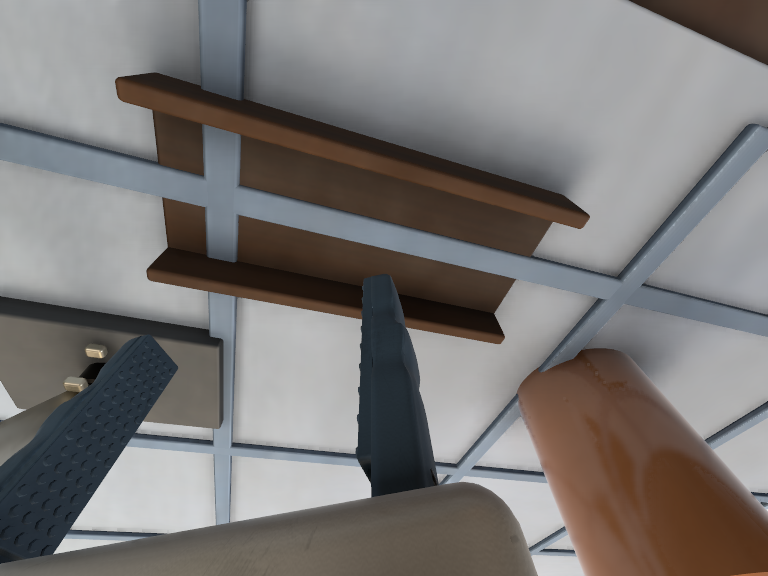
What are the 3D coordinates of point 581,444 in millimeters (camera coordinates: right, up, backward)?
(125, -99, -207)

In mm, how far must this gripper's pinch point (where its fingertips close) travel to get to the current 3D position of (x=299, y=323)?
98

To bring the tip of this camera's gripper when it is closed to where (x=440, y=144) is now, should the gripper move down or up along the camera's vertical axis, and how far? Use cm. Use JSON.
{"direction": "up", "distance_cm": 7.3}

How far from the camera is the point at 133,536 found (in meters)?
0.417

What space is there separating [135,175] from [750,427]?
1.770ft

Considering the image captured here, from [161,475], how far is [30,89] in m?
0.350

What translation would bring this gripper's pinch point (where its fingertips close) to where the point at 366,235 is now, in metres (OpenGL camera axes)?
(-0.003, 0.033, -0.039)

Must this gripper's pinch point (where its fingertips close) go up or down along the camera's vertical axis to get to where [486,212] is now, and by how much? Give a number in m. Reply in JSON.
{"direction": "up", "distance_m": 0.045}

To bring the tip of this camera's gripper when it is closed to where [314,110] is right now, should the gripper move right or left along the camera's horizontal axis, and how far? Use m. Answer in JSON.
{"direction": "left", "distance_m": 0.025}

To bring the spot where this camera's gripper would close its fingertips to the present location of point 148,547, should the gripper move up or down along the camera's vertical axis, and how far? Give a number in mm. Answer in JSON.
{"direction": "down", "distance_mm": 38}

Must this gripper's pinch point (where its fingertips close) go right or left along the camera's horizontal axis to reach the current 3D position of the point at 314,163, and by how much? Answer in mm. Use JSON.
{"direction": "left", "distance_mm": 27}

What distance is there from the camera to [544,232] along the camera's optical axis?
181mm

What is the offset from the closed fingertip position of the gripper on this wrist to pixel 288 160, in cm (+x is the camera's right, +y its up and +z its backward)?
(-3.9, 6.5, -1.6)

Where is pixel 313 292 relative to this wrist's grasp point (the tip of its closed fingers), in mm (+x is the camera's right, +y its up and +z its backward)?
(-33, 2, -44)

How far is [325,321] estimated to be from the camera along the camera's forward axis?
0.718 feet

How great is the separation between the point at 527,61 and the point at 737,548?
0.236 m

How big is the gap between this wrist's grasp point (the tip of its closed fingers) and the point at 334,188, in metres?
0.062

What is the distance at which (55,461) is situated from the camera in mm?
98

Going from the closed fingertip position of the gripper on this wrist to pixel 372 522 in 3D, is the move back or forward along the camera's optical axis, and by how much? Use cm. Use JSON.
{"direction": "back", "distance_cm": 8.9}

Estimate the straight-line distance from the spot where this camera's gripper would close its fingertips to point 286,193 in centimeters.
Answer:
7.1
